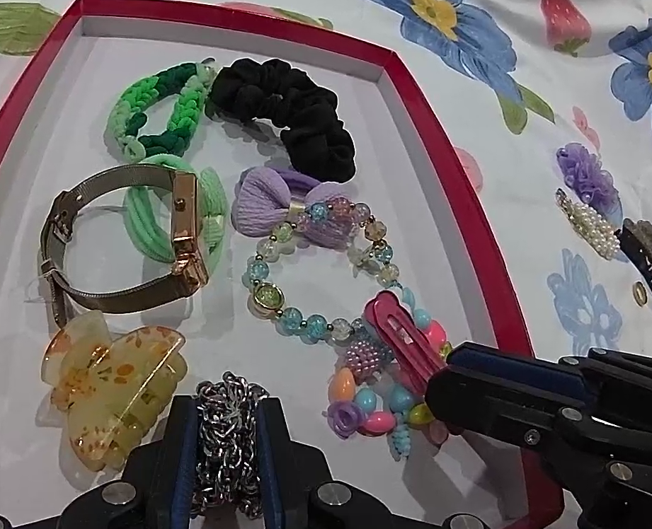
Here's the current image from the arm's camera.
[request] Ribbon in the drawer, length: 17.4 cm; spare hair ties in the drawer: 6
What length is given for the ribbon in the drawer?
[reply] The ribbon's length is given as 17.4 cm.
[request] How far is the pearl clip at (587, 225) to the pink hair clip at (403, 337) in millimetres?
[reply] 292
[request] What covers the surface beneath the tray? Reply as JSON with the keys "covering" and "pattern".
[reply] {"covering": "white cloth", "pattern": "flowers and strawberries"}
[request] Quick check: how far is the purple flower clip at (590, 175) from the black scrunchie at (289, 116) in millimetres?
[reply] 353
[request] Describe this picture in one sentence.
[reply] Black gripper jaws reach over a shallow tray of hair accessories and jewellery, with one gripper closed on a silver chain and another on a pink hair clip.
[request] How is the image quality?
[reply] Dim, slightly soft and grainy
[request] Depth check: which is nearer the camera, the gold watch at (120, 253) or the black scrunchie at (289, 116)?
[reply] gold watch
